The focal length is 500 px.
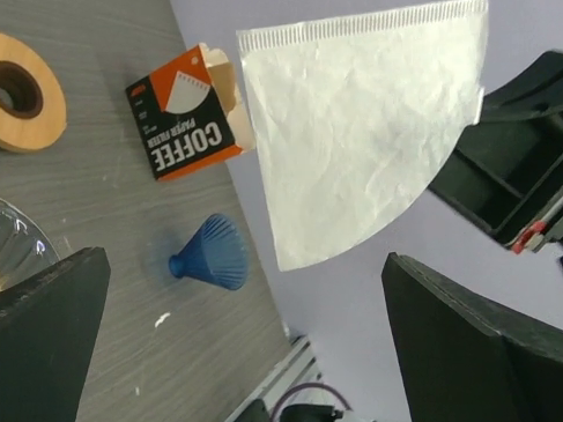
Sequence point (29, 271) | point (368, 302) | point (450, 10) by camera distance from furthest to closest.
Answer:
1. point (368, 302)
2. point (29, 271)
3. point (450, 10)

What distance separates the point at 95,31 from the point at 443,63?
0.543m

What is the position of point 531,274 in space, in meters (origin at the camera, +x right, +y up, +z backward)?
(0.363, -0.093, -0.752)

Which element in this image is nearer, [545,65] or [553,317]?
[545,65]

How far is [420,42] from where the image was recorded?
0.222 m

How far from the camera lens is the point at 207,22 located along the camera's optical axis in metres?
0.872

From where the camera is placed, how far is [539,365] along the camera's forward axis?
0.073 meters

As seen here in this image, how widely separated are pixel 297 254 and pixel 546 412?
178 mm

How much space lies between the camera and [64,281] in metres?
0.113

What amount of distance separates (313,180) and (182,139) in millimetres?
430

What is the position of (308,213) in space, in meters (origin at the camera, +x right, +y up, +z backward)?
(0.012, -0.001, -0.239)

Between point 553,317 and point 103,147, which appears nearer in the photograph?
point 103,147

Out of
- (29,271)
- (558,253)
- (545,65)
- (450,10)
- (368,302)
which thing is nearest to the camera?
(450,10)

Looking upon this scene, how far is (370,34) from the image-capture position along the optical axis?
215 millimetres

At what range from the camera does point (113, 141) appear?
60.5 cm

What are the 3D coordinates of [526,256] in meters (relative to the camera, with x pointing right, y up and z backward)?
(0.356, -0.066, -0.750)

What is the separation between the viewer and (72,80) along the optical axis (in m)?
0.572

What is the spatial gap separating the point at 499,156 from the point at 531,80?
46 millimetres

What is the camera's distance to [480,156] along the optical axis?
25.3cm

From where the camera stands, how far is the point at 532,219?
249 mm

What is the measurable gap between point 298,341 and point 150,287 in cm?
37.1

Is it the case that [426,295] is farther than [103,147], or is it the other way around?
[103,147]

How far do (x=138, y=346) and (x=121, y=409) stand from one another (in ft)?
0.226
